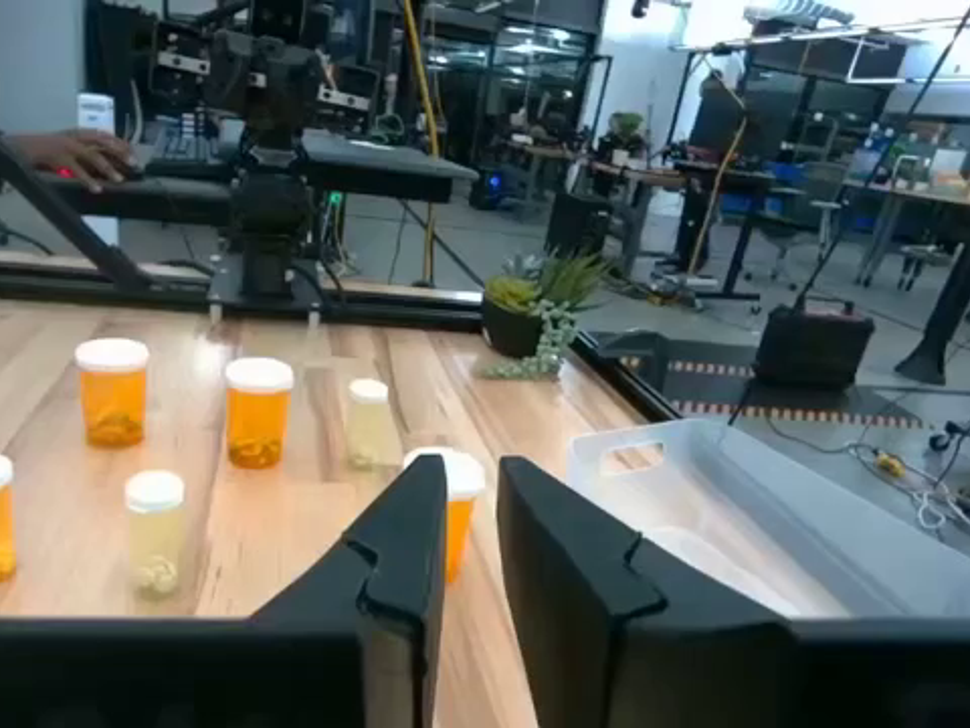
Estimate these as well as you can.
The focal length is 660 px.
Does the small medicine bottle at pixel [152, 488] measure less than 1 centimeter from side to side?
No
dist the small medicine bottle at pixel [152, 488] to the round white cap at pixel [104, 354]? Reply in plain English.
The real-world distance between the small medicine bottle at pixel [152, 488] and the round white cap at pixel [104, 354] is approximately 16.1 centimeters.
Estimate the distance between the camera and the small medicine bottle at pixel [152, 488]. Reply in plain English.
The depth of the small medicine bottle at pixel [152, 488] is 31.6 centimeters.
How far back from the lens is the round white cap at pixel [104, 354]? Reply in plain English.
The camera is separated from the round white cap at pixel [104, 354] by 43.7 centimeters.
